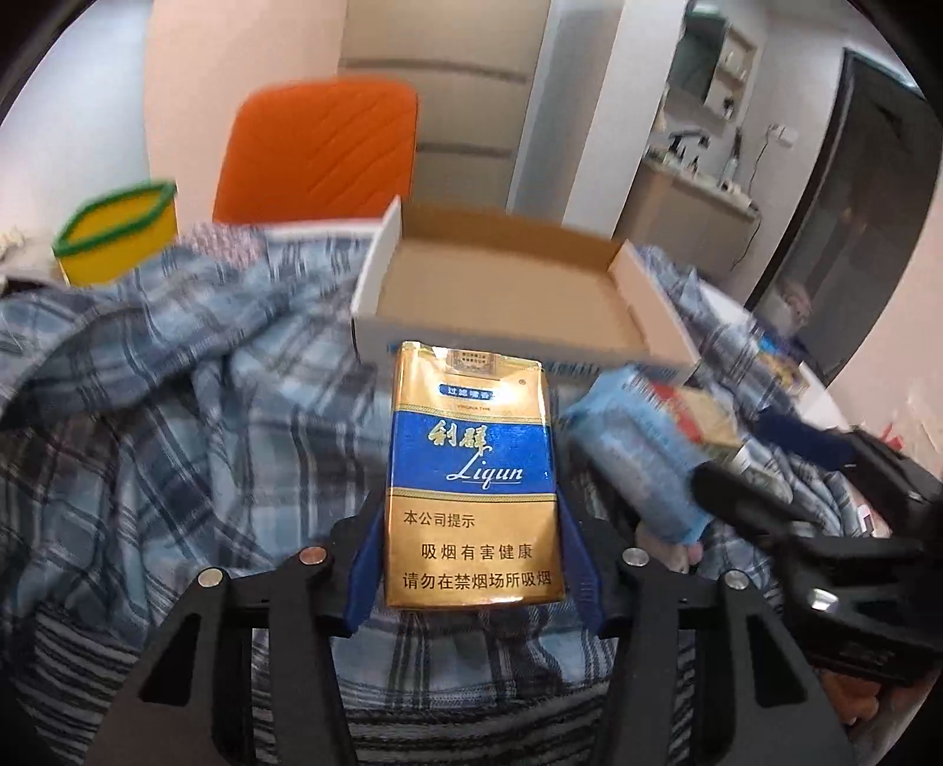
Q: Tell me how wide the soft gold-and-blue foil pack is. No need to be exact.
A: Close to 2 in.
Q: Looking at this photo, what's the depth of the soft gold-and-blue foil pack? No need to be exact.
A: The soft gold-and-blue foil pack sits about 4 in away.
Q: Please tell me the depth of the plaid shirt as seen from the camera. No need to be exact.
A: Looks like 6 in.
